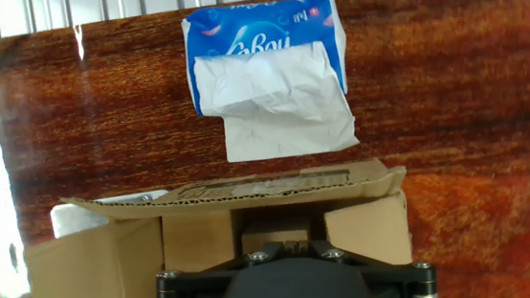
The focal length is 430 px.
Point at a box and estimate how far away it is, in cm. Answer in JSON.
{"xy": [177, 232], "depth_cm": 38.6}
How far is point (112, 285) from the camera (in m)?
0.310
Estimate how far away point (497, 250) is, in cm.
43.4
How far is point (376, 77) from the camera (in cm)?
43.2
